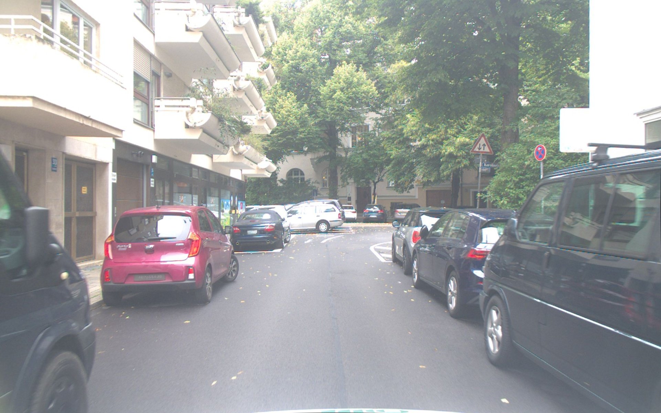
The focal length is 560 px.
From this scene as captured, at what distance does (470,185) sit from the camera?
50.6 meters

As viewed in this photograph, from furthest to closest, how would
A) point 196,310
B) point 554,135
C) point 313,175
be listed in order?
point 313,175 → point 554,135 → point 196,310

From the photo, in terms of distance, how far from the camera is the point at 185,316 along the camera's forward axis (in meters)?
7.84

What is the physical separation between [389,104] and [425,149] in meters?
4.57

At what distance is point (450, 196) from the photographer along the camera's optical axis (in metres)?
51.7

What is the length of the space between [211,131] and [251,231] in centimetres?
330

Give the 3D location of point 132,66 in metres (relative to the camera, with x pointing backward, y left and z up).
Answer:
(-14.79, 5.42, 3.47)

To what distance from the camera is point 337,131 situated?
49.2 metres

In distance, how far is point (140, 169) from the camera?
53.6 ft

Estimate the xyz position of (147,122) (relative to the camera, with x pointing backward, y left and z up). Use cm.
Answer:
(-1657, 561, 230)

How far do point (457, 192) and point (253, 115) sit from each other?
26.7 metres

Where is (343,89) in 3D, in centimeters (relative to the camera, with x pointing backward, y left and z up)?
(-4264, -59, 833)

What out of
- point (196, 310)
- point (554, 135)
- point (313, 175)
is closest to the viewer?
point (196, 310)

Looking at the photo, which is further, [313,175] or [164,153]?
[313,175]

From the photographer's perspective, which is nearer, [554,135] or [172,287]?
[172,287]

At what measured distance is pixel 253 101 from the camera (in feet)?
90.8

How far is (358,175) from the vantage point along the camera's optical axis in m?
46.2

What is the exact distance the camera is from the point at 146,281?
26.9 ft

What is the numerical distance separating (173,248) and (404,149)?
1381 inches

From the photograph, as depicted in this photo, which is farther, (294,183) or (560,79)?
(294,183)

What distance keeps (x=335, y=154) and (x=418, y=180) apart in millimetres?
9873

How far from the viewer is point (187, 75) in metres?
20.6

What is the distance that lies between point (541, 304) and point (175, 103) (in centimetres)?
1416
